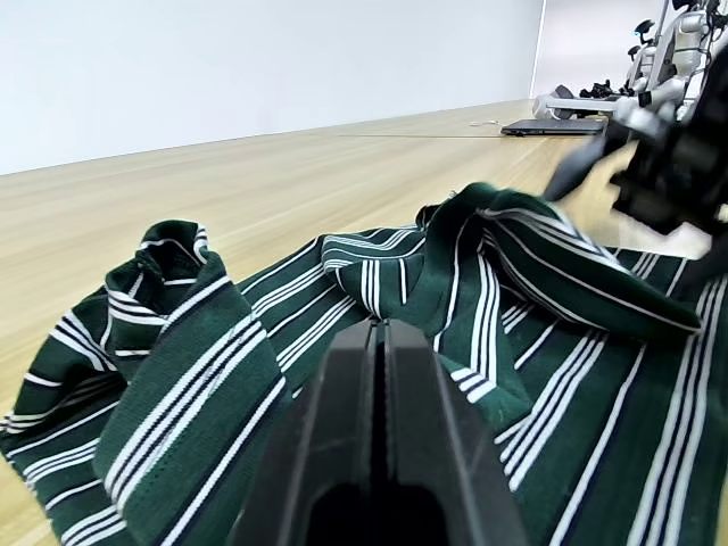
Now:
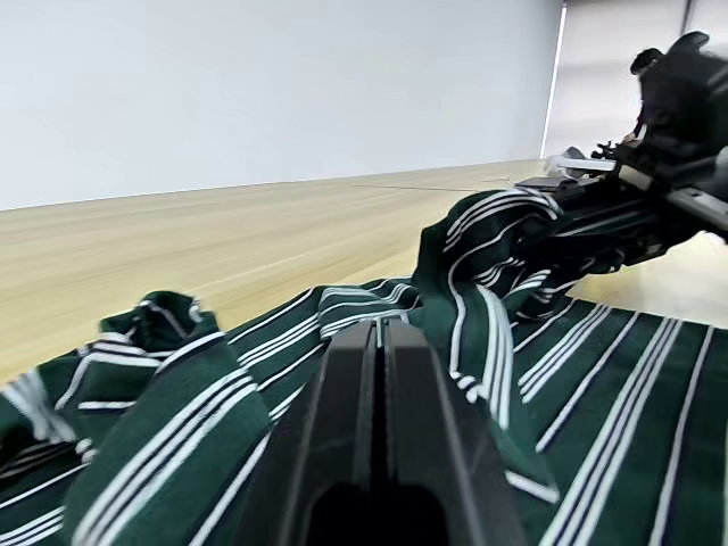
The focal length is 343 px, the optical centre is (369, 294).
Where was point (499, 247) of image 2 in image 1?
moved
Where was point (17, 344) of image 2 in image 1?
[37, 304]
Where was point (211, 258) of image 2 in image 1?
[206, 216]
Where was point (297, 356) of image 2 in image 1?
[306, 301]
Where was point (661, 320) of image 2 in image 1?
[640, 254]
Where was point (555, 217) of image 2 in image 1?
moved
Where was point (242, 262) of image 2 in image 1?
[238, 218]
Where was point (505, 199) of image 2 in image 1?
moved
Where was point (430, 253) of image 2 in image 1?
moved
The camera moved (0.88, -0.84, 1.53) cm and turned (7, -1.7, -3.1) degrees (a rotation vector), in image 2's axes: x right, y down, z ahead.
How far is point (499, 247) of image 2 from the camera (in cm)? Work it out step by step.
Match in image 1: it moved, so can't triangulate
Depth by eye ≈ 20.1 cm
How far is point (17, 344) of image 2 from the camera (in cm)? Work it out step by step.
Match in image 1: (37, 304)
Lens distortion: small
With the camera's turn undone = (37, 304) rotated by (-7, 1.7, 3.1) degrees = (53, 328)
Disparity in x = 53 - 17 = 36 px
Pixels from centre = 53 - 369 = -316 px
Depth = (focal length × move right - pixels from centre × move ahead) / disparity = (343 × 0.88 - (-316) × 1.53) / 36 = (301.84 - (-483.48)) / 36 = 785.32 / 36 = 21.8 cm
